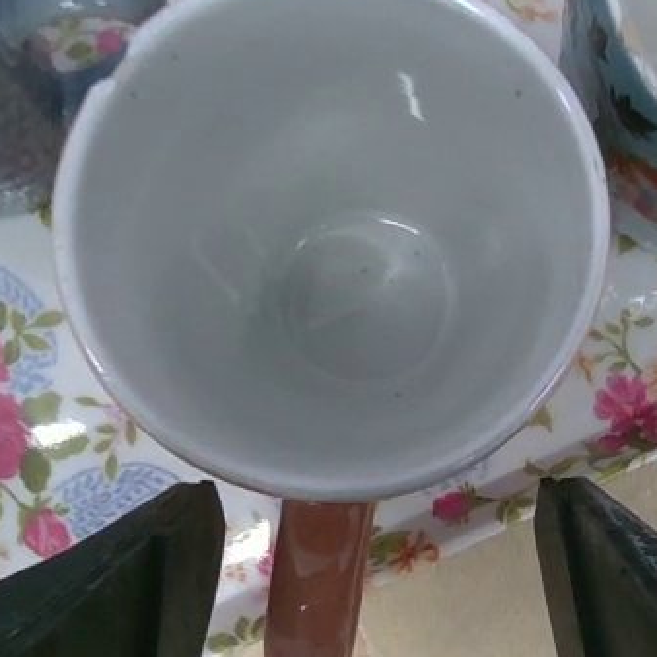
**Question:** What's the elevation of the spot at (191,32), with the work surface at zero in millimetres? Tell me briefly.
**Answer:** It's 105 mm up.

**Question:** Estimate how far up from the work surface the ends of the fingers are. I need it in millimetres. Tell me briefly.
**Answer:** The tips are 77 mm up.

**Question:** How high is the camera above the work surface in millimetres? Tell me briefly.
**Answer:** The camera is at 227 mm.

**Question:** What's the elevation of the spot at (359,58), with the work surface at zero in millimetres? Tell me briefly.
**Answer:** Its height is 88 mm.

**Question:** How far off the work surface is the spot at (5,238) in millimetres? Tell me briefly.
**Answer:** It's 0 mm up.

